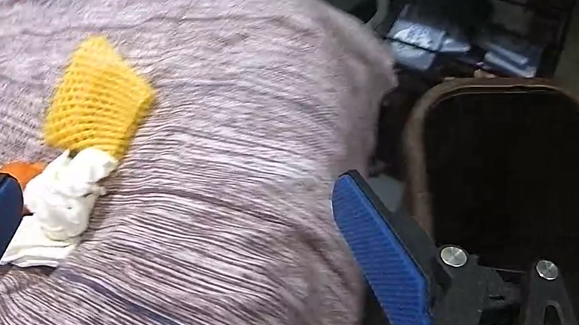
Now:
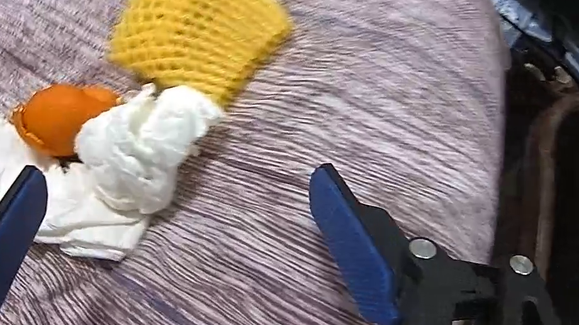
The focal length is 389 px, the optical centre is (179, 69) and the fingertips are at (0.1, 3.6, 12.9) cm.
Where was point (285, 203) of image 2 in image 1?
[150, 205]
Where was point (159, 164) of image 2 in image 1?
[74, 196]
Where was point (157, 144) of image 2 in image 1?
[70, 183]
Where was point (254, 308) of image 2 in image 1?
[131, 270]
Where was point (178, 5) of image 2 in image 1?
[82, 96]
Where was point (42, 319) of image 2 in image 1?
[1, 303]
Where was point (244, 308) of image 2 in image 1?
[124, 271]
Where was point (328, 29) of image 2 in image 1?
[180, 91]
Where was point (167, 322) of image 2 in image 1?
[75, 284]
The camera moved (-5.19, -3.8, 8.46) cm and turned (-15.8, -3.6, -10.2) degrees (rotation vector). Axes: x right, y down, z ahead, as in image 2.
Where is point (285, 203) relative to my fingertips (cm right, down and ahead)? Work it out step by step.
Match in image 1: (150, 205)
Lens distortion: too large to triangulate
Depth by eye ≈ 14.0 cm
Right of the camera ≈ 4.1 cm
Down from the camera ≈ 5.2 cm
From the fingertips = (right, down, depth) - fingertips = (4.1, 5.2, 14.0) - (0.1, 3.6, 12.9) = (4.0, 1.6, 1.1) cm
Would the fingertips close on that exact spot? maybe
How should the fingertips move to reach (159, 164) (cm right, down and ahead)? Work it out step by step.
Match in image 1: (74, 196)
Lens distortion: too large to triangulate
Depth by eye ≈ 16.4 cm
Right of the camera = (x - centre x) * depth / focal length = (159 - 179) * 16.4 / 389 = -0.8 cm
Down from the camera = (y - centre y) * depth / focal length = (164 - 69) * 16.4 / 389 = 4.0 cm
From the fingertips = (right, down, depth) - fingertips = (-0.8, 4.0, 16.4) - (0.1, 3.6, 12.9) = (-0.9, 0.4, 3.5) cm
Would the fingertips close on that exact spot? no
